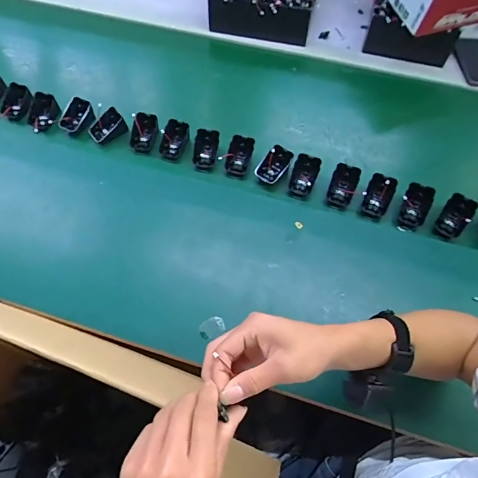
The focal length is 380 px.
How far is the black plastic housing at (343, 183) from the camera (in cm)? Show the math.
Edge pixels: (349, 165), (335, 208)
Physical size ≈ 7.8 cm
Size in the image = √((349 − 335)² + (208 − 165)²) = 45 px
Distance = focal length × physical size / size in the image = 380 × 7.8 / 45 = 65.9 cm
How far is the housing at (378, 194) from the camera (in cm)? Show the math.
Edge pixels: (386, 176), (367, 218)
Physical size ≈ 7.8 cm
Size in the image = √((386 − 367)² + (218 − 176)²) = 46 px
Distance = focal length × physical size / size in the image = 380 × 7.8 / 46 = 64.4 cm
